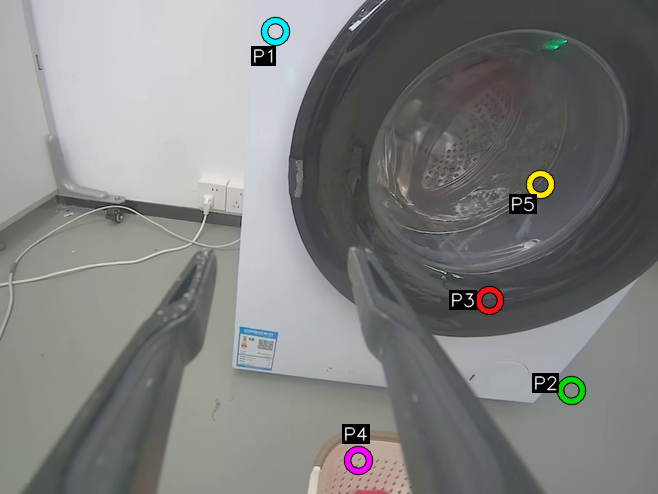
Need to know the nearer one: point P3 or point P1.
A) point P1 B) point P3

A)

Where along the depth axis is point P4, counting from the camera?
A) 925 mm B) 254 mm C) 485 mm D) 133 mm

C)

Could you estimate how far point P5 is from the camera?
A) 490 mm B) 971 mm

A)

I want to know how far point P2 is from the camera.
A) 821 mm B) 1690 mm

A)

